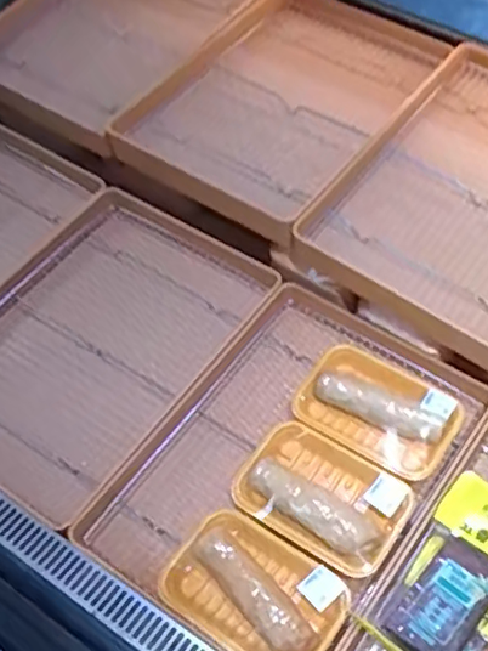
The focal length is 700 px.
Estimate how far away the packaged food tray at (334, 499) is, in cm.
74.0
